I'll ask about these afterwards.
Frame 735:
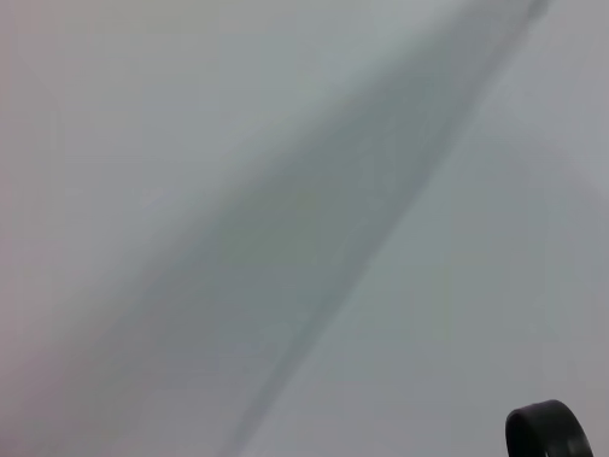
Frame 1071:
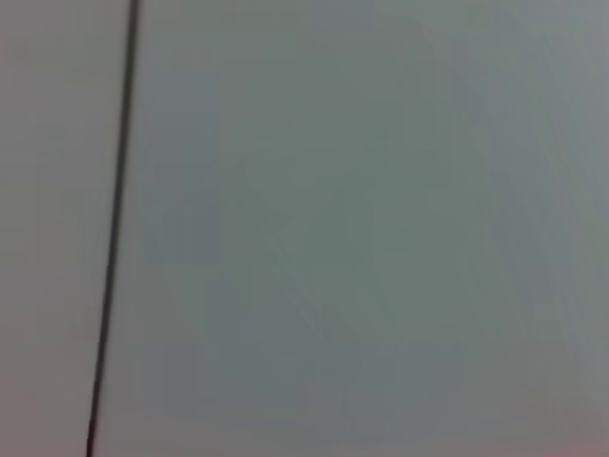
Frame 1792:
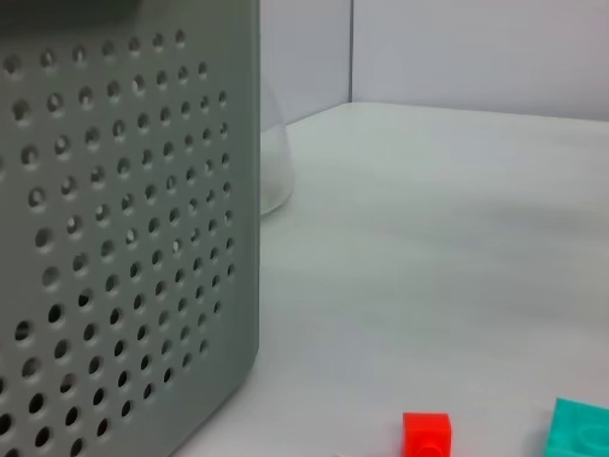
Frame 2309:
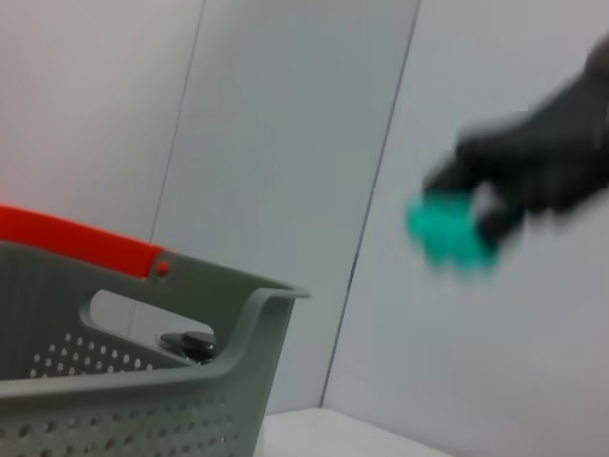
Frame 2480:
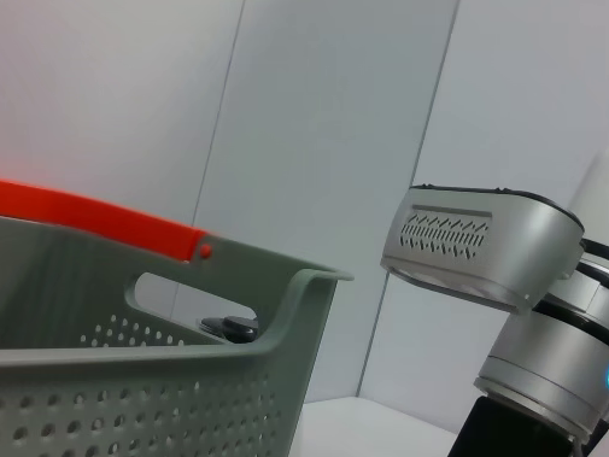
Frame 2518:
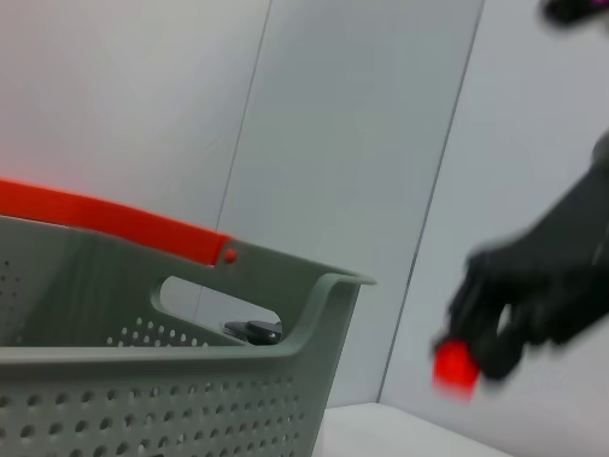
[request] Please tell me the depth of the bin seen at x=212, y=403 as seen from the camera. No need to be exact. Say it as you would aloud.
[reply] thirty centimetres
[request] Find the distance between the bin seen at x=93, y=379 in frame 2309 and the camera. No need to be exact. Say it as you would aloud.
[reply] twenty-five centimetres
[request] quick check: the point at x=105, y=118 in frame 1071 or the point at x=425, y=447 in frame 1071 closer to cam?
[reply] the point at x=105, y=118 in frame 1071
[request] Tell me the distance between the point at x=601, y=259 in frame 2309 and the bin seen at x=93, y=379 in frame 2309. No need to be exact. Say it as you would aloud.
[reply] seventy-one centimetres
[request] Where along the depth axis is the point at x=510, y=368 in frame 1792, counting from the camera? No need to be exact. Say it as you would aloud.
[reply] thirty-one centimetres
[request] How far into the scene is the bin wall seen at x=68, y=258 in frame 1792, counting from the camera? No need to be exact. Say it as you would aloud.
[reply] nineteen centimetres
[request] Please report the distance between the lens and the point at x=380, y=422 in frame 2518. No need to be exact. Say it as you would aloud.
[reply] eighty-seven centimetres
